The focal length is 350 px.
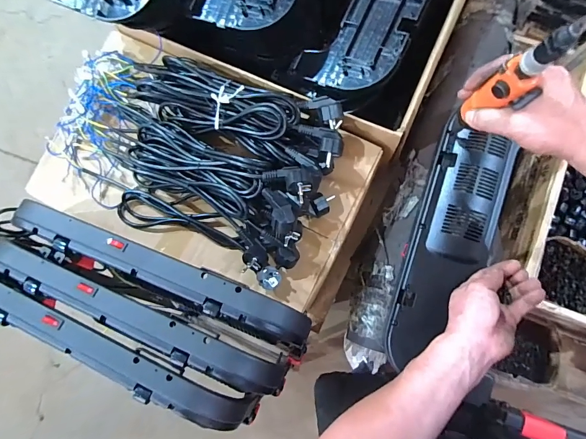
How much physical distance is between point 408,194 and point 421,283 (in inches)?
6.16

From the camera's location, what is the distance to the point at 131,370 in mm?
458

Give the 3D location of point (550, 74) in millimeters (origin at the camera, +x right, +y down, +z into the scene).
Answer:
(277, -156, 381)

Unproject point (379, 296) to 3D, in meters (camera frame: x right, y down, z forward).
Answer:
(0.149, 0.134, 0.599)

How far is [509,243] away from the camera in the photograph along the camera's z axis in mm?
664

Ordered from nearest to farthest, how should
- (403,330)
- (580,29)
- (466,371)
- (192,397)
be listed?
(580,29) < (466,371) < (192,397) < (403,330)

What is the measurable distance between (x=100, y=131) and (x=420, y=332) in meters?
0.641

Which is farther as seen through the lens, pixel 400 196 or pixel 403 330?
pixel 400 196

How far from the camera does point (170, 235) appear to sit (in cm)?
60.0

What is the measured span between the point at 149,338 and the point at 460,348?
398 millimetres

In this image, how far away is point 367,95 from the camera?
57.6 cm

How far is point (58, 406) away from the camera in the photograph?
153.7cm

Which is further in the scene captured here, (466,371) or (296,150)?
(296,150)

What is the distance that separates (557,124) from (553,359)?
53.9 centimetres

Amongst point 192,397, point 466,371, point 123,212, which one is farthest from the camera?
point 123,212

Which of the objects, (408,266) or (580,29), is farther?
(408,266)

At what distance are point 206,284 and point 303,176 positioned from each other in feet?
0.641

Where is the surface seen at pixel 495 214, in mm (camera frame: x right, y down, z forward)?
(315, -7, 543)

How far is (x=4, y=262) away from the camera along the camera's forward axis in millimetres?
491

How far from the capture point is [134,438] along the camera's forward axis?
5.244 ft

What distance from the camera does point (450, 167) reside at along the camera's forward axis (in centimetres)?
55.9

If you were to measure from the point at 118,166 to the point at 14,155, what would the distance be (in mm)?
1495

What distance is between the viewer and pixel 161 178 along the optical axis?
58.1cm
